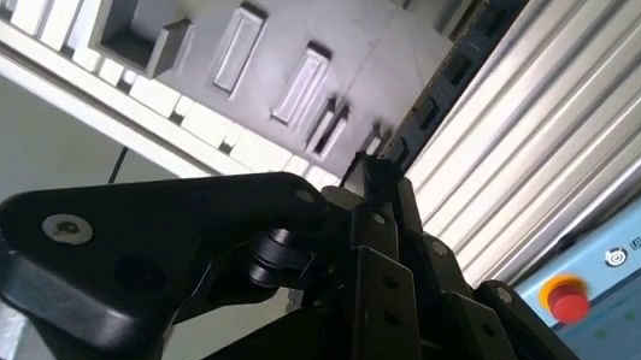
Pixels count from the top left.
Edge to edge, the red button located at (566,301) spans 2.7 centimeters.
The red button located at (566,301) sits 35.6 centimeters from the camera.
